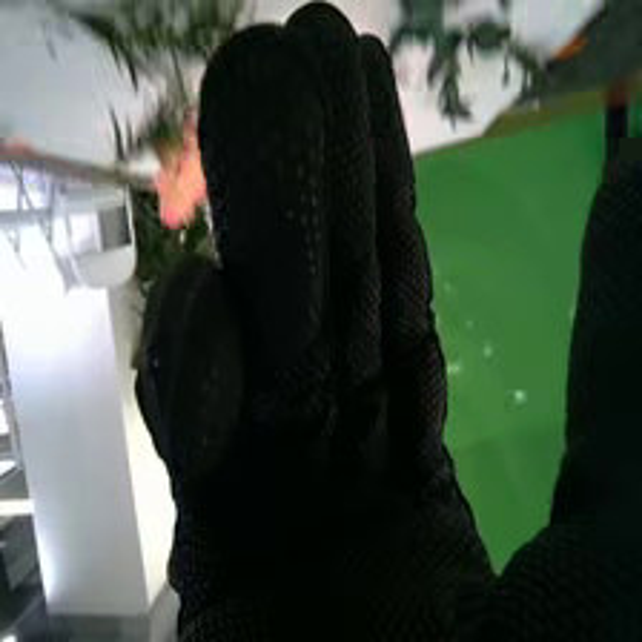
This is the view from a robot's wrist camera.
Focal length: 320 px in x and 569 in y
(1) The spot at pixel (x=101, y=382) and the spot at pixel (x=448, y=64): distance? Measure in m.
Solution: 3.06
(2) Tell me the distance between the camera and the spot at pixel (x=448, y=64). Measure in m.
Solution: 0.19
(3) Please determine how far apart the spot at pixel (x=12, y=267) and the spot at pixel (x=156, y=577) are. Measure in m.
Solution: 1.83
(4) At what distance from the camera does the spot at pixel (x=101, y=382) appear? Measure in m.
Solution: 2.59
(5) How much distance lies between the spot at pixel (x=32, y=302) and the spot at pixel (x=78, y=554), point to point? Measure in m.
Solution: 1.24
